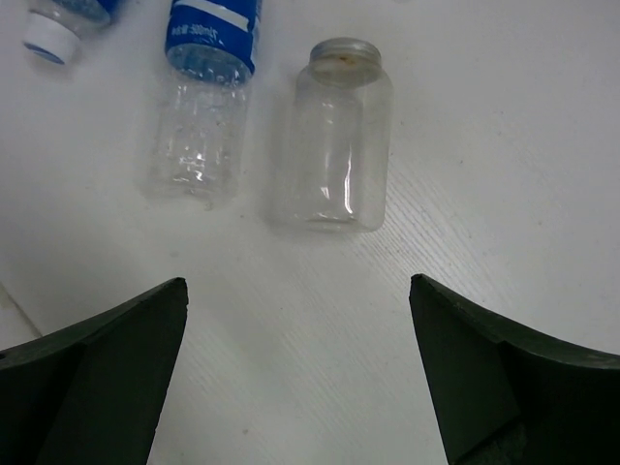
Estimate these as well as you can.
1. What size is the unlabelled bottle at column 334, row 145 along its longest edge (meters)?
~0.138 meters.
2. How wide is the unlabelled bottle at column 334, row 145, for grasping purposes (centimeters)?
~9.7 centimeters.
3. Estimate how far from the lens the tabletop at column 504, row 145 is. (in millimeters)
~328 millimeters.
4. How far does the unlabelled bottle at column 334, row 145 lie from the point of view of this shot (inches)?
~12.4 inches.
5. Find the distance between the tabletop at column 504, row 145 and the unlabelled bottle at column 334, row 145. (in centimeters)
~14.8 centimeters.
